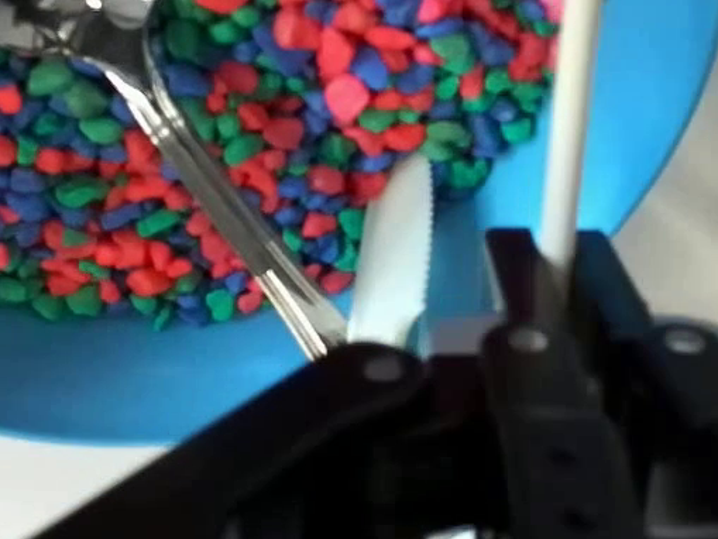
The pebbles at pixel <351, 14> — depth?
Roughly 18.3 centimeters
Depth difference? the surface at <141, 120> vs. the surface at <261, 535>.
Roughly 7.9 centimeters
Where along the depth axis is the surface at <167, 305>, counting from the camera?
Roughly 22.5 centimeters
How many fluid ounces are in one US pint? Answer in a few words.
16 fluid ounces
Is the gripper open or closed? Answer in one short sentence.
It looks mostly closed, with its dark fingers close together.
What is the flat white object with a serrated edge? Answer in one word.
Knife
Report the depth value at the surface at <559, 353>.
Roughly 12.6 centimeters
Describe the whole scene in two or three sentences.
A blue container holds a layer of small red, green and blue pebbles with a metal utensil and a white serrated utensil among them. A dark gripper reaches in from the bottom of the view, with a thin white stick near its fingers. The container rests on a pale surface.
